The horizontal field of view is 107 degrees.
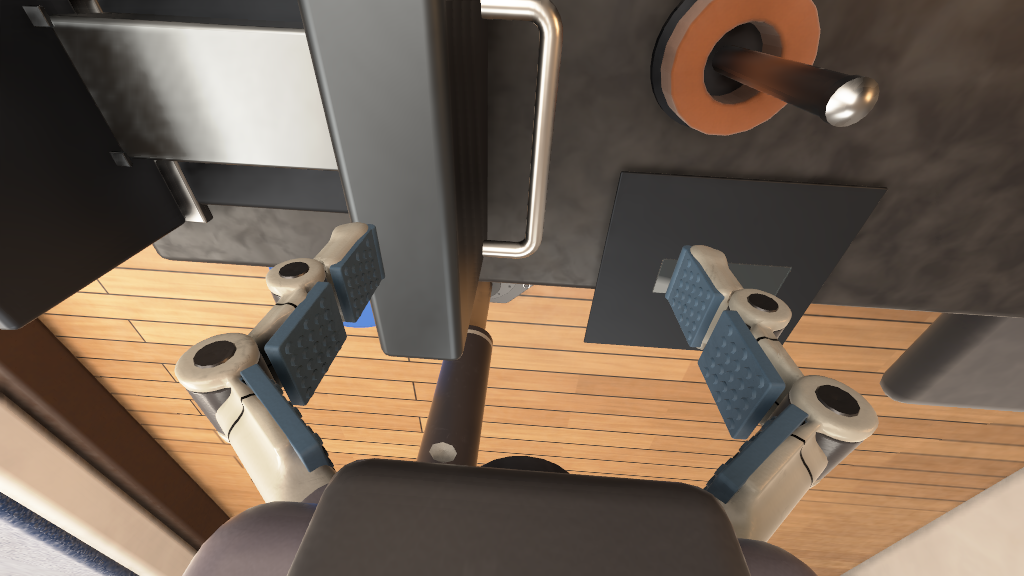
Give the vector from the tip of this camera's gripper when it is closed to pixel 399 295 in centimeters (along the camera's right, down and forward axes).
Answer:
(-7.5, 1.5, 9.9)

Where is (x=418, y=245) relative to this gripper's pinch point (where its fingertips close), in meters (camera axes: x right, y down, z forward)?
(-0.058, -0.014, 0.076)

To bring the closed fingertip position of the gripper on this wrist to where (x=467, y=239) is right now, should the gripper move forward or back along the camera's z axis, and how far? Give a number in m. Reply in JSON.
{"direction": "forward", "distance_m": 0.120}

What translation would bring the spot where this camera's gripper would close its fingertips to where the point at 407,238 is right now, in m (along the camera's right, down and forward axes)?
(-0.063, -0.017, 0.073)

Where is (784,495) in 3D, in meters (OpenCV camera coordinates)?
(0.051, 0.039, 0.071)

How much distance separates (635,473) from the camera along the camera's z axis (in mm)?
2172

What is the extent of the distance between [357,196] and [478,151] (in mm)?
116

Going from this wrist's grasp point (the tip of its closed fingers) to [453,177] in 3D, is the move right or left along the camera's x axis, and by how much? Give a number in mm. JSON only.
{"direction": "left", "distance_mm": 35}

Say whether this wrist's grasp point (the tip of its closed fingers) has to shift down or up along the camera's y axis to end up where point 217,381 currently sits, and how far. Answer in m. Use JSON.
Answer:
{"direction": "down", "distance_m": 0.029}

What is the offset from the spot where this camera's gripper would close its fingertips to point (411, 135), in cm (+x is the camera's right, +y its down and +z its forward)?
(-5.2, -6.1, 3.9)

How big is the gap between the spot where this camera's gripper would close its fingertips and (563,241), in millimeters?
305

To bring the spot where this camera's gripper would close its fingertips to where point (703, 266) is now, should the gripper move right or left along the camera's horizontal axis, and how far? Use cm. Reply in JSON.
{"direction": "right", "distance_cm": 5.5}

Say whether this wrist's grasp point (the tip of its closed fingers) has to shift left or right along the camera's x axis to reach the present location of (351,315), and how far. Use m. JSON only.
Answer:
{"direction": "left", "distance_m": 0.057}

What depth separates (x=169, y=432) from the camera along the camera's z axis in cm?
219.5

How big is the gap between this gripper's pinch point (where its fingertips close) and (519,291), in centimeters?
122.6

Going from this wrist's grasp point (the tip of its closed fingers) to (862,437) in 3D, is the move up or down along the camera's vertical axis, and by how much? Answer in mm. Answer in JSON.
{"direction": "down", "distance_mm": 40}

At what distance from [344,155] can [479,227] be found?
0.489ft

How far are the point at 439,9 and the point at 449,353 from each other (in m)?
0.196

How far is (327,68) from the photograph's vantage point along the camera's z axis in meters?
0.164

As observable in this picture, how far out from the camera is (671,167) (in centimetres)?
37.9
